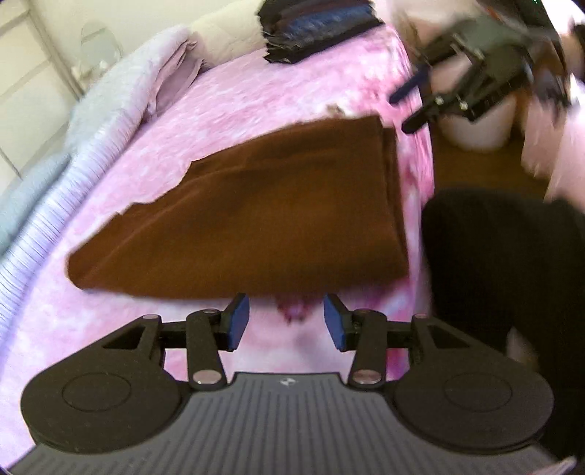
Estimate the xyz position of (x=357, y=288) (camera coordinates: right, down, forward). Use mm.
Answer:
(51, 43, 190)

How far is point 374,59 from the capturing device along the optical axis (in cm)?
47.9

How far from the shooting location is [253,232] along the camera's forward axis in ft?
0.83

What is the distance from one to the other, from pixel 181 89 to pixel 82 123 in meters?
0.53

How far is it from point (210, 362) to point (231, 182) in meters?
0.26

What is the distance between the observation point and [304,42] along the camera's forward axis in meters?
0.62

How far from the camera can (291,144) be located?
30.8 centimetres

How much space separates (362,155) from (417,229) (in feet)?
0.33

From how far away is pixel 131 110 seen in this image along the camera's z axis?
767mm

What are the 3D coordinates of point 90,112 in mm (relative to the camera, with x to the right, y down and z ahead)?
(-891, -533, 889)

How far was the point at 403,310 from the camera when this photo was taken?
0.551 ft

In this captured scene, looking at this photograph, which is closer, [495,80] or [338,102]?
[495,80]

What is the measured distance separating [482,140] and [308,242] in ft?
3.49

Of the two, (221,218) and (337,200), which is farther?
(221,218)

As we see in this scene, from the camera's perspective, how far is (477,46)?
143mm

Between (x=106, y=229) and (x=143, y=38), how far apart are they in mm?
1444

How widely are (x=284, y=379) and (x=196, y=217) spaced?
0.27 m

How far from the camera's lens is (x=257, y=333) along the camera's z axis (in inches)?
8.02

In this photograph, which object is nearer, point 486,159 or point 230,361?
point 230,361

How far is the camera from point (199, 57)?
3.430 feet

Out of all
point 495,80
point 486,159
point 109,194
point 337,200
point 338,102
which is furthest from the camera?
point 486,159

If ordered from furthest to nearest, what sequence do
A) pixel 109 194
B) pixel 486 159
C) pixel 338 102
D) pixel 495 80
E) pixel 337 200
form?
pixel 486 159 > pixel 109 194 > pixel 338 102 > pixel 337 200 > pixel 495 80

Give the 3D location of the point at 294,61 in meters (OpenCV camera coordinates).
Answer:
(0.021, -0.464, 0.636)
